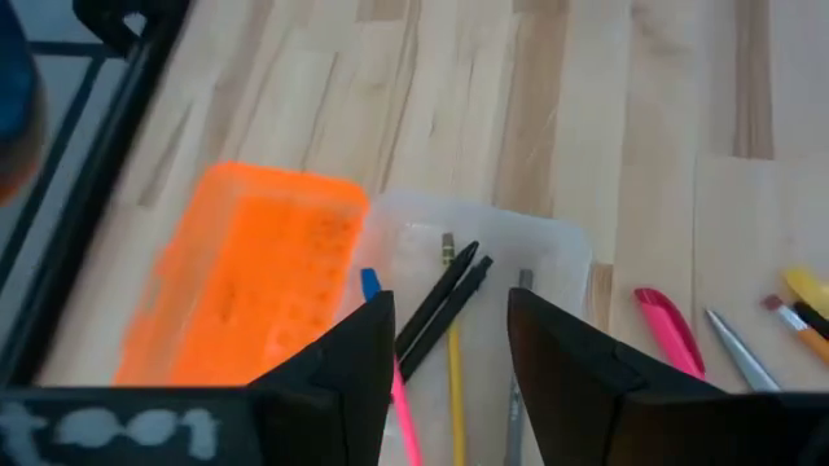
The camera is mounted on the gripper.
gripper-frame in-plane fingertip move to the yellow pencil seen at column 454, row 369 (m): 0.01 right, 0.10 down
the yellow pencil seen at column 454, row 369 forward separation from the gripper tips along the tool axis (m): 0.11
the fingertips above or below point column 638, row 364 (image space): above
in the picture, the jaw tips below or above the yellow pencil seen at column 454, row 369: above
